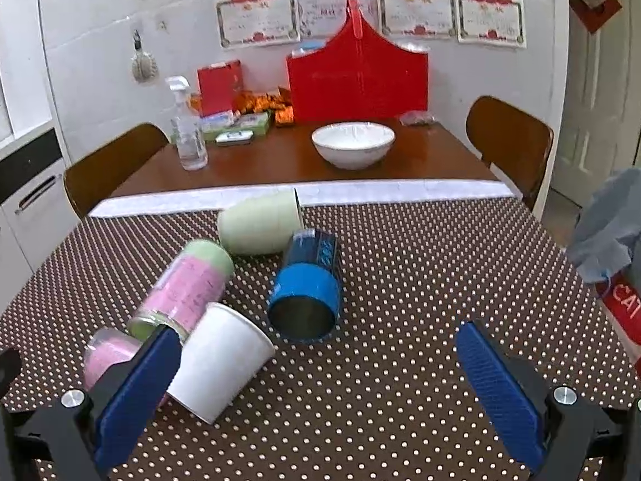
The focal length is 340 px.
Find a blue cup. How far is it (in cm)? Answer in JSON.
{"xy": [305, 301], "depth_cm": 29.9}
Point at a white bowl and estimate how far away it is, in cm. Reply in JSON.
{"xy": [342, 150], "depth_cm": 62.6}
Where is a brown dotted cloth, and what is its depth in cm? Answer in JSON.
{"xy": [360, 454], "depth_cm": 22.5}
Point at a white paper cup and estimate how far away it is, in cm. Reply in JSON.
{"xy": [228, 348], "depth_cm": 25.8}
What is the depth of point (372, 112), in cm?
96.6
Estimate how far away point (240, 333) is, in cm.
26.4
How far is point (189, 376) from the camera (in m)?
0.24
